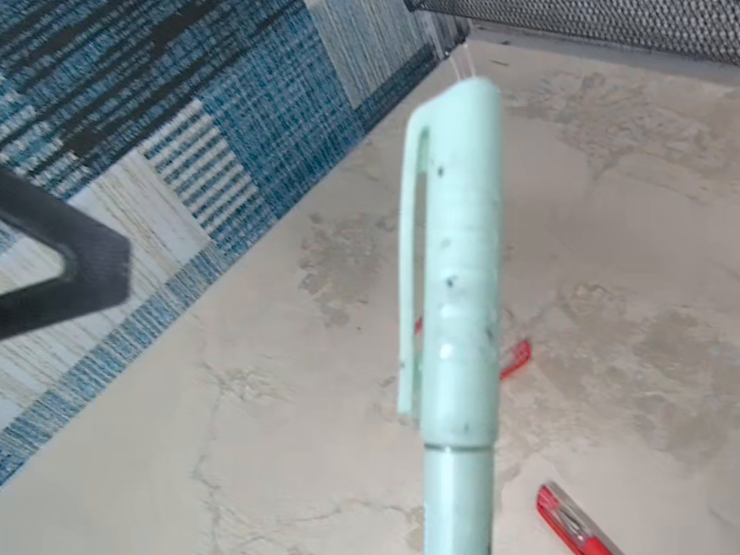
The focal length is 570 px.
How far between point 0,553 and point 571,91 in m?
0.573

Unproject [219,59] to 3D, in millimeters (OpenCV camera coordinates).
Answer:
(-132, -185, 572)

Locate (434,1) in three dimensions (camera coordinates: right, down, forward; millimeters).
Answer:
(61, -226, 523)

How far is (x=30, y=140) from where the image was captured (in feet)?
1.657

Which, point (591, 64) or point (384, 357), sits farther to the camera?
point (591, 64)

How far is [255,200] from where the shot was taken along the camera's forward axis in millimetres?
634

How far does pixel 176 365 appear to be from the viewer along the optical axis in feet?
1.636

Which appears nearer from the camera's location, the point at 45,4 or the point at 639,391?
the point at 639,391

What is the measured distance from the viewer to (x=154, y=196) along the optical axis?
1.877ft

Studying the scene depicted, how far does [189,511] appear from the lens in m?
0.398

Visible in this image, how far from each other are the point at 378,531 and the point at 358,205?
0.287m

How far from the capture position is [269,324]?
48.4cm

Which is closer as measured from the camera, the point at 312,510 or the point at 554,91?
the point at 312,510

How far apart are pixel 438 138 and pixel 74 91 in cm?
49.3

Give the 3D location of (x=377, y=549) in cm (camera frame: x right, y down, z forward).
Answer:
(0.6, 14.6, 32.1)

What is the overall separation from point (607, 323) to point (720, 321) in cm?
6.6

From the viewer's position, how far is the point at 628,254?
37.5cm

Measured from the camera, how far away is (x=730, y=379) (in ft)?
0.961

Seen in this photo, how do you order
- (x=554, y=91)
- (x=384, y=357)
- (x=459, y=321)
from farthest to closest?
(x=554, y=91) → (x=384, y=357) → (x=459, y=321)

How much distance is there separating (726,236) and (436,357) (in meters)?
0.344

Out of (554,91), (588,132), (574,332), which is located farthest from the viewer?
(554,91)

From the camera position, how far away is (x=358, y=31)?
0.649 m

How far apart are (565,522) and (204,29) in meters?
0.489
